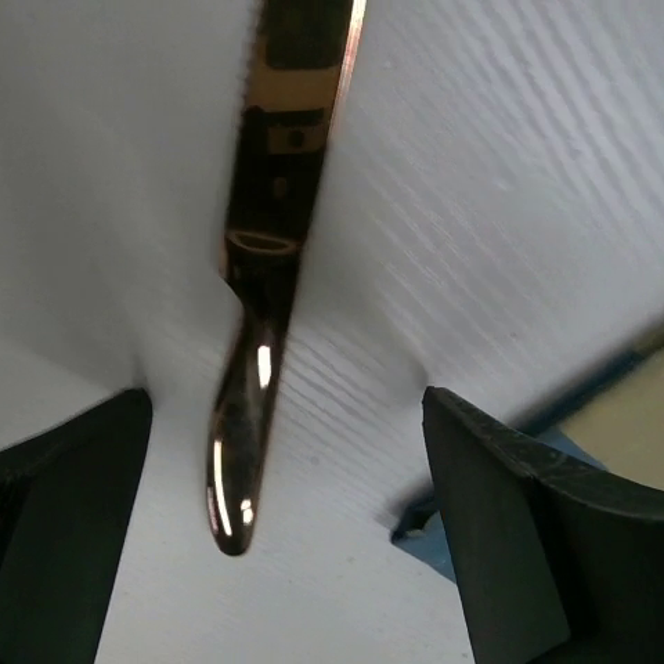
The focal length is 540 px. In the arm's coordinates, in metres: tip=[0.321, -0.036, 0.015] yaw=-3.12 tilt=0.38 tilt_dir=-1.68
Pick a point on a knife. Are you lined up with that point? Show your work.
Knife: pixel (306, 40)
Going straight down, the gripper lands at: (284, 394)
Error right in the picture: about 0.007 m
Error up in the picture: about 0.087 m
Picture right, in the arm's axes = (cos(yaw), sin(yaw)) = (cos(-3.12), sin(-3.12)) = (-1.000, -0.022)
Picture up, in the arm's axes = (-sin(yaw), cos(yaw)) = (0.022, -1.000)
Move = error right * picture right + error up * picture up = 0.007 * (-1.000, -0.022) + 0.087 * (0.022, -1.000) = (-0.005, -0.087) m
Goal = tip + move = (0.321, -0.036) + (-0.005, -0.087) = (0.316, -0.123) m
Distance to move = sqrt((-0.005)^2 + (-0.087)^2) = 0.087 m
Lined up (within 0.02 m)? 0.087 >= 0.02, so no
